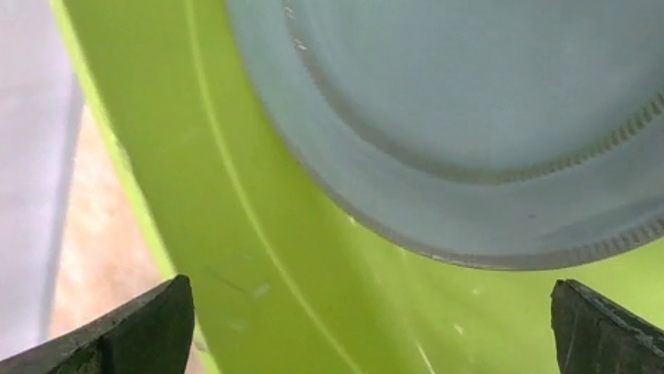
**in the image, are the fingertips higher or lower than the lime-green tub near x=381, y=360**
higher

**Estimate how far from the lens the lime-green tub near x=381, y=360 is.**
257 mm

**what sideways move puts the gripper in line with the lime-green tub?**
right by 1 mm

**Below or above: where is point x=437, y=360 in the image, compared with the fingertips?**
below

